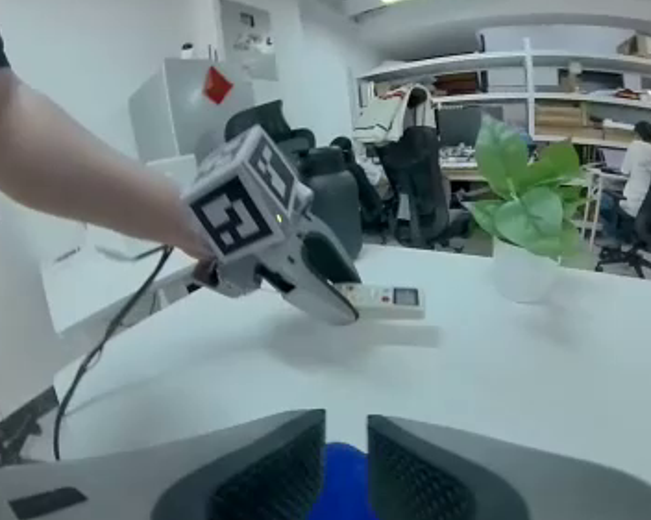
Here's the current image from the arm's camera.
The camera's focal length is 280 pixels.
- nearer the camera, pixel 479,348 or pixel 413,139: pixel 479,348
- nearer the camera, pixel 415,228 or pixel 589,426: pixel 589,426
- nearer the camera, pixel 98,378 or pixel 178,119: pixel 98,378
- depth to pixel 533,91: 196.1 cm
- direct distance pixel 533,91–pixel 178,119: 282.9 cm
